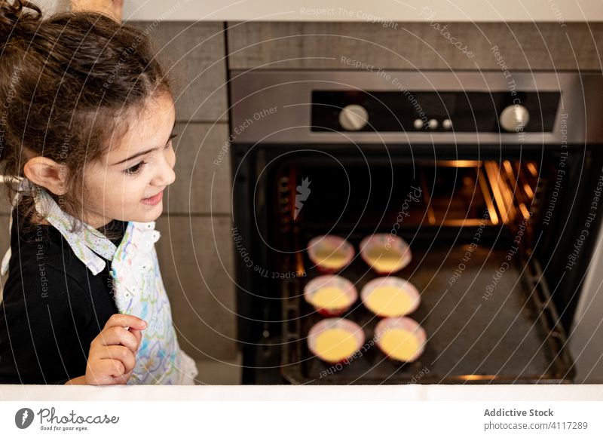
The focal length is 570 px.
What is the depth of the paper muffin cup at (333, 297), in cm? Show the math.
Endpoints: (303, 294), (357, 294)
Real span ≈ 9.0 cm
Apparent span = 357 - 303 = 54 px
Distance from the camera = focal length · real span / apparent span = 570 · 9.0 / 54 = 95.0 cm
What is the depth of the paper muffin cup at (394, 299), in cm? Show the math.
Endpoints: (360, 296), (420, 296)
Real span ≈ 10.0 cm
Apparent span = 420 - 360 = 60 px
Distance from the camera = focal length · real span / apparent span = 570 · 10.0 / 60 = 95.0 cm
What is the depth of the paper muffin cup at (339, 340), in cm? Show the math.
Endpoints: (307, 340), (364, 340)
Real span ≈ 9.1 cm
Apparent span = 364 - 307 = 57 px
Distance from the camera = focal length · real span / apparent span = 570 · 9.1 / 57 = 91.0 cm
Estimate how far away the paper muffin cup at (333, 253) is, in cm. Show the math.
Endpoints: (307, 252), (354, 252)
Real span ≈ 8.3 cm
Apparent span = 354 - 307 = 47 px
Distance from the camera = focal length · real span / apparent span = 570 · 8.3 / 47 = 100.7 cm
